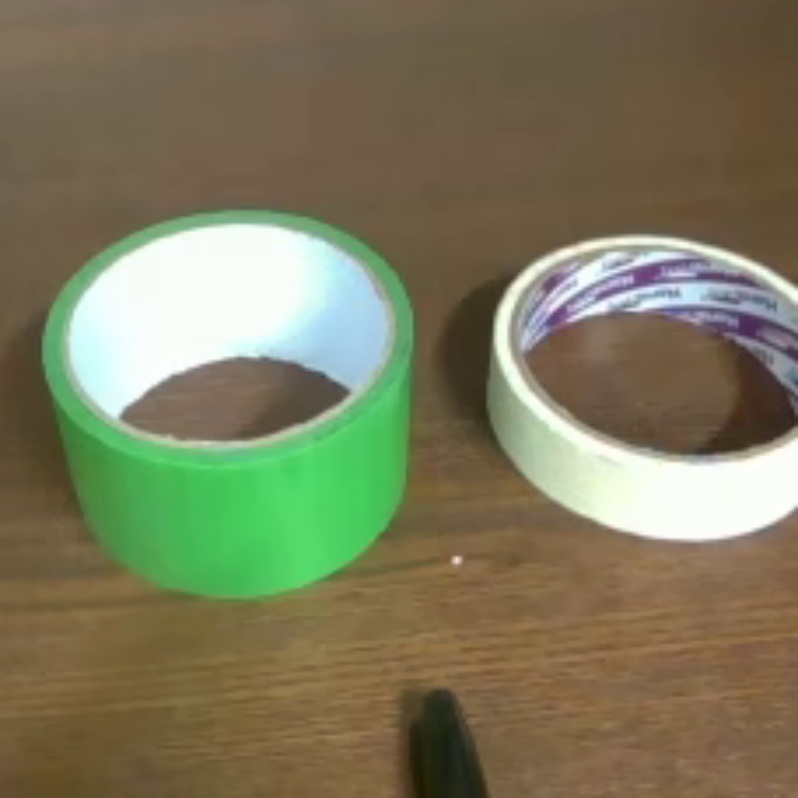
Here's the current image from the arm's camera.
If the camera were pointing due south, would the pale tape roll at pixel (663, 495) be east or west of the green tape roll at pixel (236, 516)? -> west
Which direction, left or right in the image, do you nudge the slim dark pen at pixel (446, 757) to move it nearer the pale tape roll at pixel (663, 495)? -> right
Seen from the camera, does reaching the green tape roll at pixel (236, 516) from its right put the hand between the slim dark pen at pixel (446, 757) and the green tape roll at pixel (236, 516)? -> yes
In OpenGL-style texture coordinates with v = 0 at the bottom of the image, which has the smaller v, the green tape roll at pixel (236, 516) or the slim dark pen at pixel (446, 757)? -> the slim dark pen
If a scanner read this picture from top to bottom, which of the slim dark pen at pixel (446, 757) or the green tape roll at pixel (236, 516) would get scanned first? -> the green tape roll
